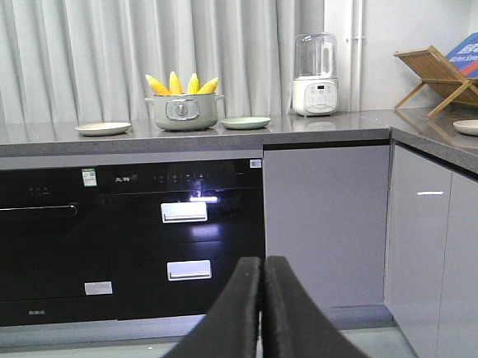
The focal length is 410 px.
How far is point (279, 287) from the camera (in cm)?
9.6
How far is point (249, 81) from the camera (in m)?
2.004
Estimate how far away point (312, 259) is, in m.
1.581
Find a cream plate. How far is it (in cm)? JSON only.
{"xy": [244, 123], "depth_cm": 151.4}
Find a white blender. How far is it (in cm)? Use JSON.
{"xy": [316, 76], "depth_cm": 185.5}
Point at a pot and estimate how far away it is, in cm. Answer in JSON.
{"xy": [176, 111], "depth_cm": 147.8}
